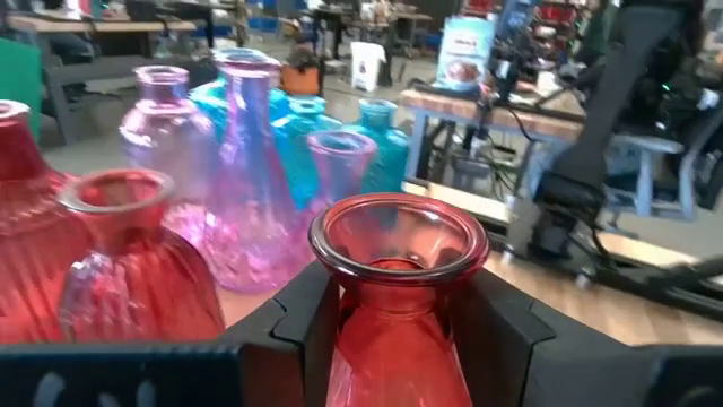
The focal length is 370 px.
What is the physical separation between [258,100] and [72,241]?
11.3cm

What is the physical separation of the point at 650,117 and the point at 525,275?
4.393 ft

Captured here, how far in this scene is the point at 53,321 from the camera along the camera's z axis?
163 mm

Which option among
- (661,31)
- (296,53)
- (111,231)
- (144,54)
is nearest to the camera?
(111,231)

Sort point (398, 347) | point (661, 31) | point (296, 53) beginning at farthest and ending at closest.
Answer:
point (296, 53) → point (661, 31) → point (398, 347)

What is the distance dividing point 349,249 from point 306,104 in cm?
25.5

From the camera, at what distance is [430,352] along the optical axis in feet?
0.288

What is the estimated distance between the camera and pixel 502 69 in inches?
52.05

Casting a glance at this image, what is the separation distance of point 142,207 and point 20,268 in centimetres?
7.6

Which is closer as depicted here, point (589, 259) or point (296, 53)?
point (589, 259)

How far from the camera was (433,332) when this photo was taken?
8.8 cm

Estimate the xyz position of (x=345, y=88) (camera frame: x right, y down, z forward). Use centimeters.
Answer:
(-24.4, -153.6, 476.8)

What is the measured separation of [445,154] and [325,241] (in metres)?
2.576

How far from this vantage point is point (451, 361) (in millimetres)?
91

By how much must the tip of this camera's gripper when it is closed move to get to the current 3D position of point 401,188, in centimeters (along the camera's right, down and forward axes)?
(2.3, -3.5, 20.8)

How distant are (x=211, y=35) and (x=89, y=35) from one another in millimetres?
1118

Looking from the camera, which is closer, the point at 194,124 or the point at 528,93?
the point at 194,124

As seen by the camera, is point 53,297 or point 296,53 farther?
point 296,53

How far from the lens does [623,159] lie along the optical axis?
149.2 cm

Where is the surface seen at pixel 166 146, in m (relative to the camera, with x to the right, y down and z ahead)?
(-0.127, -0.039, 0.234)

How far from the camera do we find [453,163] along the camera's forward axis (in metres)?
2.494

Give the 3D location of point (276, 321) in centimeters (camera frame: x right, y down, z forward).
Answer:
(-1.5, 2.0, 6.5)

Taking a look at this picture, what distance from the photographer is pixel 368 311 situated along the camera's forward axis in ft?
0.281

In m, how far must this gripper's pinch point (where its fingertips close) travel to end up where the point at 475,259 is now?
0.030

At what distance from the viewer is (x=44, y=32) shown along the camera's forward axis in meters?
2.463

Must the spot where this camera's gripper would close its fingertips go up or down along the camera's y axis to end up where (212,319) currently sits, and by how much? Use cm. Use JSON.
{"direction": "down", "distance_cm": 3.5}

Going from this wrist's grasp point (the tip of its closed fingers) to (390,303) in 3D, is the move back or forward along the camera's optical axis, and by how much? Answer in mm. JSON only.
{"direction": "back", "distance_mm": 27}
